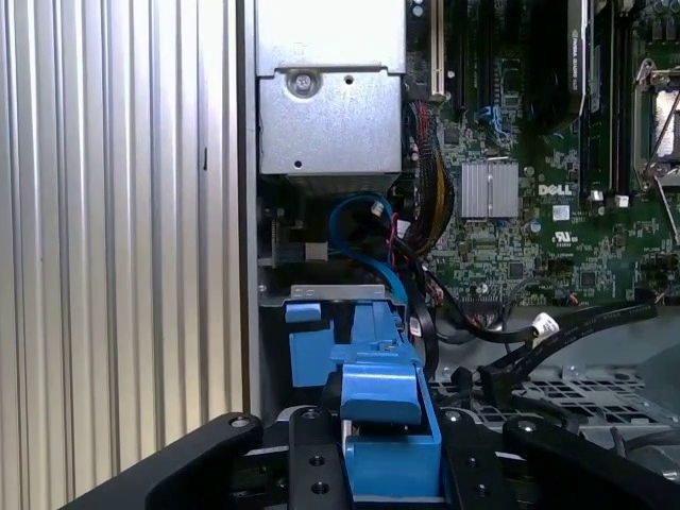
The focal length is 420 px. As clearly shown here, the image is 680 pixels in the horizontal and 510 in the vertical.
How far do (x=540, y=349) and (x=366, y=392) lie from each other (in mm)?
111

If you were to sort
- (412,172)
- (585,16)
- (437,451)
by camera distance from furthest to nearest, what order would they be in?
(412,172) > (585,16) > (437,451)

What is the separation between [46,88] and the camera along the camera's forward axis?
1.137 ft

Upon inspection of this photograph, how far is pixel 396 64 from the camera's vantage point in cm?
18.2

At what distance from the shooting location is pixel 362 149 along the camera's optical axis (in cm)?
18.4

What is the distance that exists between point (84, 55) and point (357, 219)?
277 millimetres

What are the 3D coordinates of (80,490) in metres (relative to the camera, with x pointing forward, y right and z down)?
(0.358, -0.225, 0.199)

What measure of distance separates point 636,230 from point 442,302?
164mm

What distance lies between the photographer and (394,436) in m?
0.104

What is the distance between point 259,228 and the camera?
20.4cm

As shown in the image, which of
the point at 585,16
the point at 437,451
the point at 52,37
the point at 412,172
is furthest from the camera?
the point at 52,37

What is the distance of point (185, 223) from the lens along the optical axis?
1.154ft

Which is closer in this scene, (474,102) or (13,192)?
(474,102)

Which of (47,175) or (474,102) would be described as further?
(47,175)

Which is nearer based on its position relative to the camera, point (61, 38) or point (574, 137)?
point (574, 137)

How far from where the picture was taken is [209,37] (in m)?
0.347

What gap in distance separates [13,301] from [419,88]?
37.7 centimetres

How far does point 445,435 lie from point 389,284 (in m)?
0.141

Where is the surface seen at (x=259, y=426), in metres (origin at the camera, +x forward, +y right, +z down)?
(0.106, -0.020, 0.042)

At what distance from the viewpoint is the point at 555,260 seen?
329mm

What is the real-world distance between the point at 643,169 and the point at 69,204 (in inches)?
18.31

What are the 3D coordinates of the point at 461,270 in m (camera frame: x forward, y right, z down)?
(0.331, 0.095, 0.009)

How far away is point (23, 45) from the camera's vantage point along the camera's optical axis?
1.134 feet
